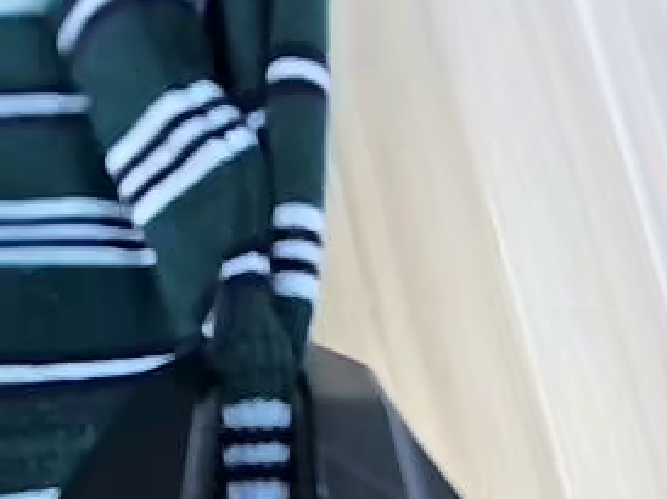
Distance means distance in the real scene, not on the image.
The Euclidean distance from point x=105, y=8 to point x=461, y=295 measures 17.2cm.
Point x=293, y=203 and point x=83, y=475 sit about 4.3cm from each other.
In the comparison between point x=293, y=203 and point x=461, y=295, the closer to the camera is point x=293, y=203.
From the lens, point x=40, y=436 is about 10.3cm away.
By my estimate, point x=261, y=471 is 7.3cm from the camera.
